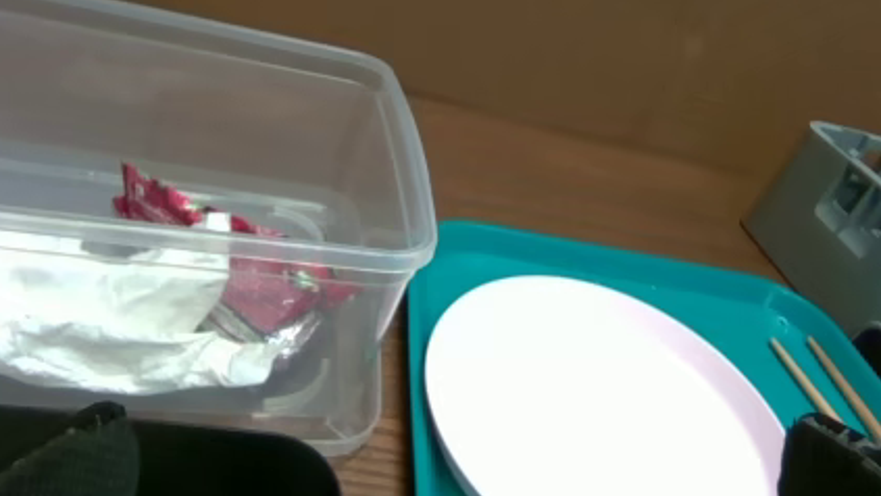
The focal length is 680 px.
**Must the jaws be moved left so they line up with the white tissue? Reply YES or NO.**
YES.

**In gripper-forward terms, how far away is the white tissue from the tips?**
Around 13.2 cm.

